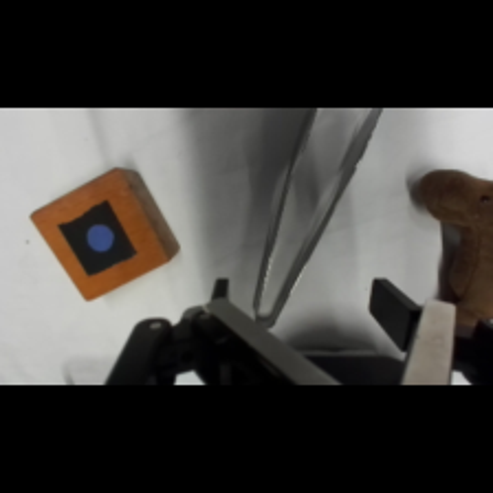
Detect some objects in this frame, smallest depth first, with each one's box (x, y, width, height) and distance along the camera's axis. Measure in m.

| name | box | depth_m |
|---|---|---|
| brown toy animal | [420, 172, 73, 158] | 0.223 |
| orange wooden block | [31, 169, 147, 133] | 0.231 |
| metal tongs | [253, 108, 130, 222] | 0.253 |

